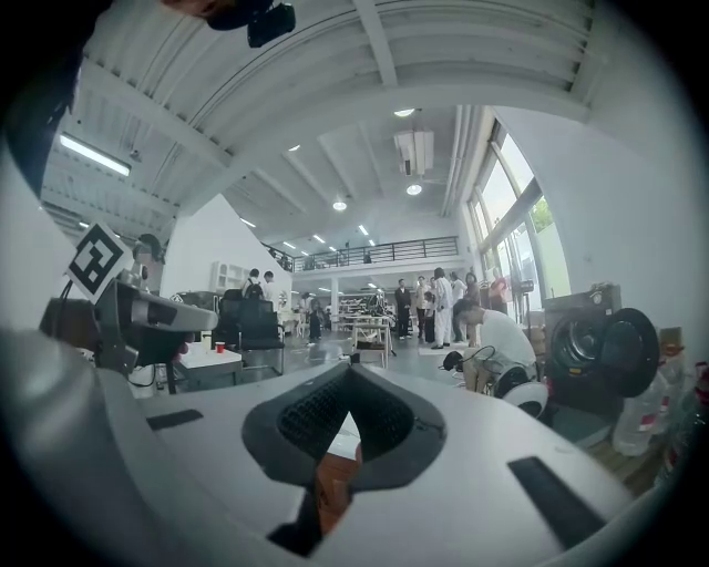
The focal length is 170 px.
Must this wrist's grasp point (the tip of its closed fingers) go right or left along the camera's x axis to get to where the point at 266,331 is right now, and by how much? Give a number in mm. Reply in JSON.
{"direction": "left", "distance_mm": 1207}

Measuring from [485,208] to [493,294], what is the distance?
2.37 metres

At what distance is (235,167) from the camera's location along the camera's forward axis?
4.715 feet

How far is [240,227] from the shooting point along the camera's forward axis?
4158 millimetres

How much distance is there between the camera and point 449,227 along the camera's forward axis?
18.729 ft

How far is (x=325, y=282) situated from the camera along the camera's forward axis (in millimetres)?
6889

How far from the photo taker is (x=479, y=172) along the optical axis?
3.38 meters

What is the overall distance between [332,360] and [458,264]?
5.10 metres

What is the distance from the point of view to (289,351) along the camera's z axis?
3127 mm

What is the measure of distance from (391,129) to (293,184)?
4.16 metres

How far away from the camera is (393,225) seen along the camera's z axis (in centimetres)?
651.9

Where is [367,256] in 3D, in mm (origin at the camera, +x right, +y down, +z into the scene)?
(500, -1066, 6774)

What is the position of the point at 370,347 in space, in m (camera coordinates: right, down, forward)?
(0.177, 0.738, 1.826)

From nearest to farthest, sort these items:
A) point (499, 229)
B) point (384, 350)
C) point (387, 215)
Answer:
1. point (384, 350)
2. point (499, 229)
3. point (387, 215)

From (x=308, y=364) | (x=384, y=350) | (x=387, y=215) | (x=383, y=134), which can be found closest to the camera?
(x=384, y=350)

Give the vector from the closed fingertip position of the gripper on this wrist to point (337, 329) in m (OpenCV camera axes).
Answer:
(-0.702, 1.840, 6.442)

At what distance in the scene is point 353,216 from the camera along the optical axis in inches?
276.53

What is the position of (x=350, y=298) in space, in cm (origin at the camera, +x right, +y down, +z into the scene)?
(-18.4, 67.6, 696.3)

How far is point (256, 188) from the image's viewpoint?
563.0 cm

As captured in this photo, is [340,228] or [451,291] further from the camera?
[340,228]

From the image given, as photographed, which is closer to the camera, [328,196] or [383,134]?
[383,134]

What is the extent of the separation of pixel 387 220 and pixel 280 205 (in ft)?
15.51

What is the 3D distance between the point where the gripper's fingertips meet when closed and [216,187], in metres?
2.69

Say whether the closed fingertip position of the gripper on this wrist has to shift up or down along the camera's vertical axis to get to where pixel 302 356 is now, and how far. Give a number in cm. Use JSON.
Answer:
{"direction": "down", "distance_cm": 129.6}

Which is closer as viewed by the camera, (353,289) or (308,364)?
(308,364)

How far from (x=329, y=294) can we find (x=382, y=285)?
2253 millimetres

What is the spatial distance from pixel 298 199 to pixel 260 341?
6.70 metres
